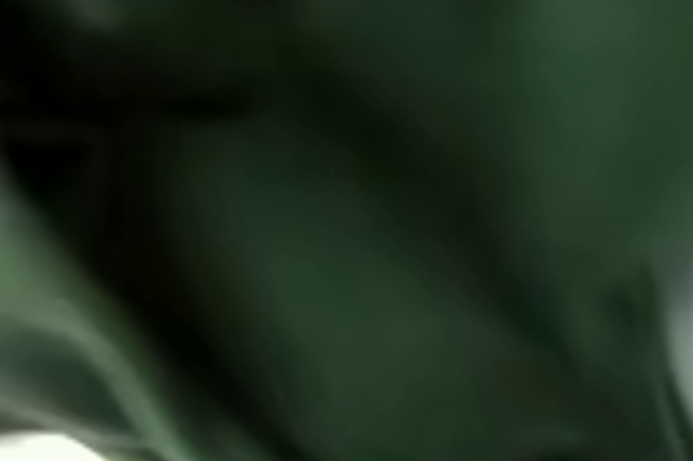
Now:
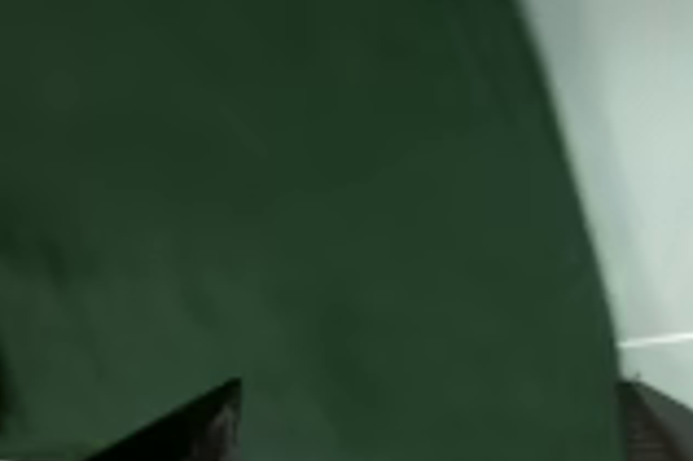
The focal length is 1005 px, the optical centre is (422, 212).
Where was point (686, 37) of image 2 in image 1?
out of view
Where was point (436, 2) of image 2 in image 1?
out of view
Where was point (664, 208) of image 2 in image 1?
out of view
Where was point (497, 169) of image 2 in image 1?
out of view
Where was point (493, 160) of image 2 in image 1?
out of view
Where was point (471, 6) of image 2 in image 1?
out of view
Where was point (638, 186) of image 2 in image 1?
out of view
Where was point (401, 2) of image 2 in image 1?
out of view
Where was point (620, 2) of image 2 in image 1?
out of view
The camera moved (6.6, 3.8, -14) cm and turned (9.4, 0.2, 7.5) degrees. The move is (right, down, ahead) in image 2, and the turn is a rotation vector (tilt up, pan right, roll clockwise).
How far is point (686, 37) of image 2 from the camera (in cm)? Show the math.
Match in image 1: out of view, so can't triangulate
Estimated depth ~ 21.7 cm
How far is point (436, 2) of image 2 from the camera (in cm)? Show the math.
Match in image 1: out of view, so can't triangulate
Estimated depth ~ 23.7 cm
